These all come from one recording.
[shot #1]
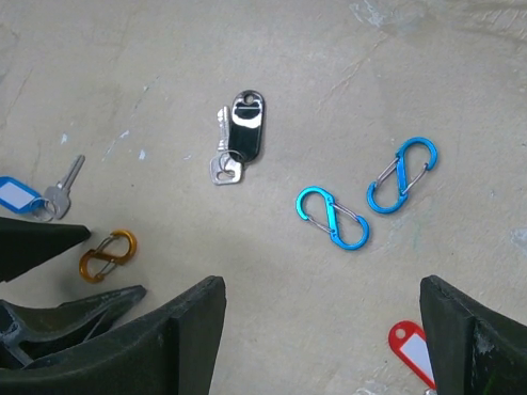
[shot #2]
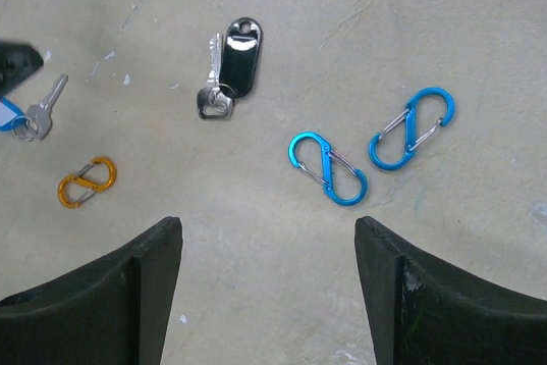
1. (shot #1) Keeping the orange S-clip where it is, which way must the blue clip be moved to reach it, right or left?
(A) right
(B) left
B
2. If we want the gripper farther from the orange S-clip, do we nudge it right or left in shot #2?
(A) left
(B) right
B
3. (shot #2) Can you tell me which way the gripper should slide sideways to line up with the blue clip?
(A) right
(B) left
A
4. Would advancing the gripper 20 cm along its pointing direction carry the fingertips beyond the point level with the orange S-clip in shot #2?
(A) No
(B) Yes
B
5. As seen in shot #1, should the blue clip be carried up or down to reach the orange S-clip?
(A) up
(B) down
B
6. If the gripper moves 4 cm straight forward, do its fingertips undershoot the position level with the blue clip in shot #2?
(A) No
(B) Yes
B
